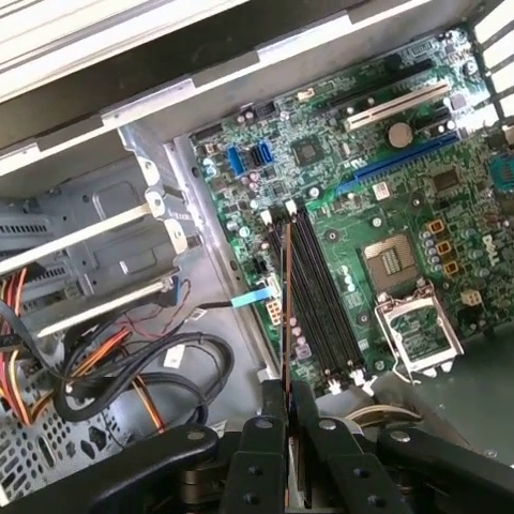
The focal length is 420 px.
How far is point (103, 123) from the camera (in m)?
0.193
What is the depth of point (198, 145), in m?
0.342
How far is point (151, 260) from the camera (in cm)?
36.6
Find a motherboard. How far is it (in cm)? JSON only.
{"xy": [418, 256], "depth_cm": 35.5}
